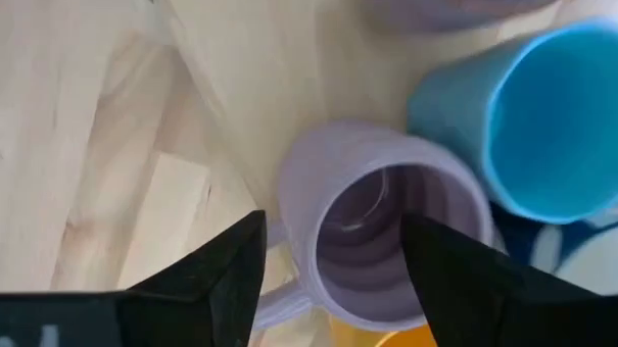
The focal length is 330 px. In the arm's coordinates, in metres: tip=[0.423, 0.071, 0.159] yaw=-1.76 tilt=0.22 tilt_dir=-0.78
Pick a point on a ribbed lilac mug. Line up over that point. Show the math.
Ribbed lilac mug: pixel (364, 172)
Spot straight below the gripper: (321, 195)
Offset right in the picture: about 0.019 m
Offset up in the picture: about 0.010 m
Picture right, in the arm's axes = (cos(yaw), sin(yaw)) = (cos(-1.76), sin(-1.76)) = (-0.188, -0.982)
Picture up, in the arm's axes = (-sin(yaw), cos(yaw)) = (0.982, -0.188)
Move = offset right * picture right + offset up * picture up = 0.019 * (-0.188, -0.982) + 0.010 * (0.982, -0.188) = (0.006, -0.021) m
Goal = tip + move = (0.423, 0.071) + (0.006, -0.021) = (0.429, 0.050) m
Distance to move = sqrt(0.006^2 + (-0.021)^2) = 0.022 m
Lined up already (within 0.02 m)? 0.022 >= 0.02, so no
